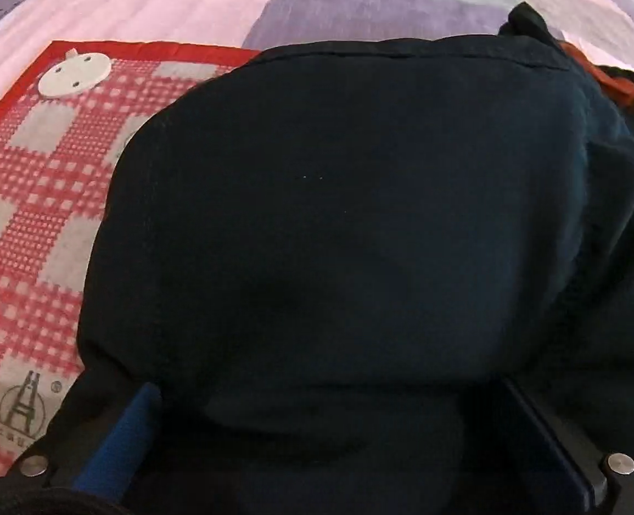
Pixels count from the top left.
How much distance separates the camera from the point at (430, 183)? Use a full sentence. The camera sees the point at (430, 183) at a depth of 10.0 centimeters.
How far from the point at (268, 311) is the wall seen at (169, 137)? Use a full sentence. I can't find the wall in this picture.
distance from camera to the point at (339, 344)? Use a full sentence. The point at (339, 344) is at a depth of 9.2 centimeters.
